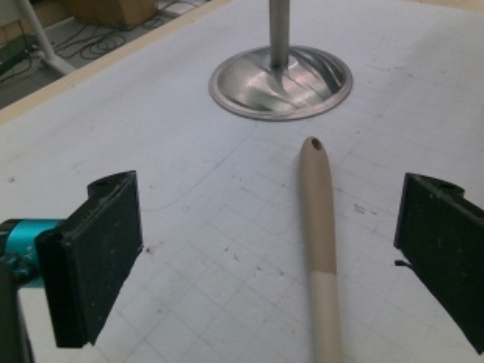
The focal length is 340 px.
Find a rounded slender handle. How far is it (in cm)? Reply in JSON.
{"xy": [314, 163], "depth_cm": 24.8}
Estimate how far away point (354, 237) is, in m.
0.220
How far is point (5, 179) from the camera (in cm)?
29.2
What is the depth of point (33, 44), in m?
1.960
